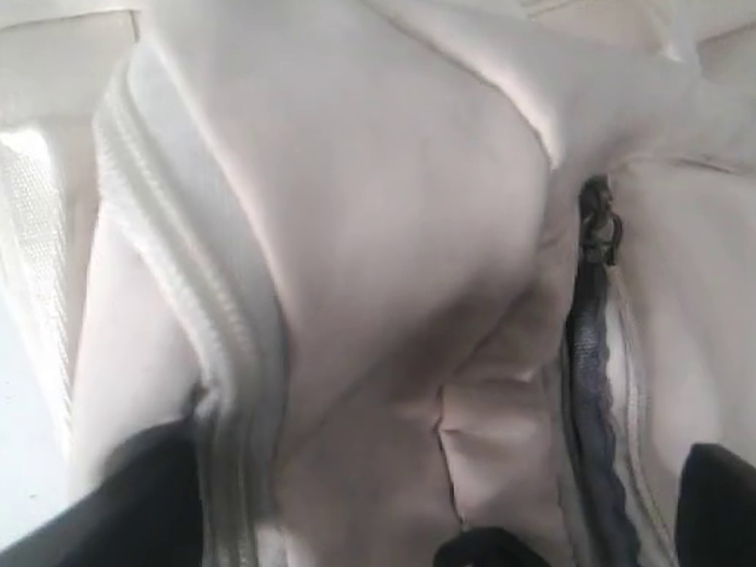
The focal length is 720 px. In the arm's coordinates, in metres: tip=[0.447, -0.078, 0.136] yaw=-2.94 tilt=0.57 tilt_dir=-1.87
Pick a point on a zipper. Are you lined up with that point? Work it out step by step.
Zipper: at (155, 223)
Going straight down, the gripper lands at: (401, 478)
Offset right in the image ≈ -0.046 m
Offset up in the image ≈ 0.040 m
Image right, in the arm's axes = (cos(yaw), sin(yaw)) = (cos(-2.94), sin(-2.94)) = (-0.980, -0.200)
Image up, in the arm's axes = (-sin(yaw), cos(yaw)) = (0.200, -0.980)
Move = offset right × image right + offset up × image up = -0.046 × (-0.980, -0.200) + 0.040 × (0.200, -0.980) = (0.053, -0.030) m
Goal = tip + move = (0.447, -0.078) + (0.053, -0.030) = (0.500, -0.108) m
Distance to move = √(0.053² + (-0.030)²) = 0.061 m
Lined up (within 0.02 m)? 0.061 ≥ 0.02, so no
